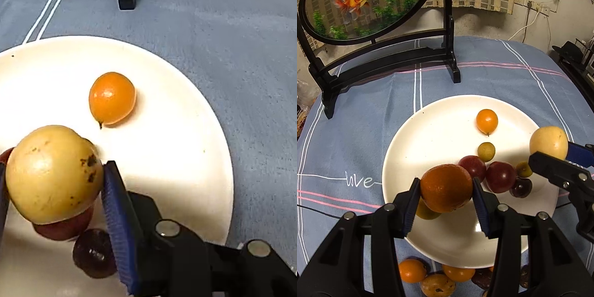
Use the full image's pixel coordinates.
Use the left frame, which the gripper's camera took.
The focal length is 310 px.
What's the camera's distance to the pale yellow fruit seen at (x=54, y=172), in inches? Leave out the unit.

3.8

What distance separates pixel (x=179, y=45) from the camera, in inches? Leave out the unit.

11.0

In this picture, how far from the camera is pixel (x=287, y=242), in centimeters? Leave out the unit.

19.7

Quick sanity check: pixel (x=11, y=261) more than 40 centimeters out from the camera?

no

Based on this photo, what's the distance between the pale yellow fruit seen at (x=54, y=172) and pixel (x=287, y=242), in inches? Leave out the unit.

6.9

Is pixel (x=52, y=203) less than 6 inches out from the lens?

yes

